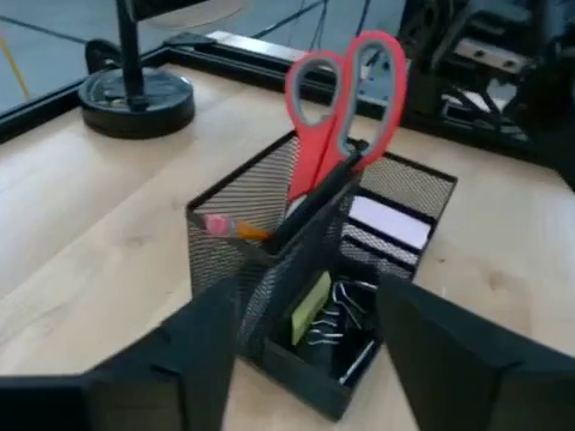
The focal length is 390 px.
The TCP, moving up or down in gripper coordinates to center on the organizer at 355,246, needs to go 69 mm down.
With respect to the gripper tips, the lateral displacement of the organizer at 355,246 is 57 mm right.
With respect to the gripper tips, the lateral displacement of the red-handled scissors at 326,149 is 21 mm right.
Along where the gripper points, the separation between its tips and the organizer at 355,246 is 186 mm.
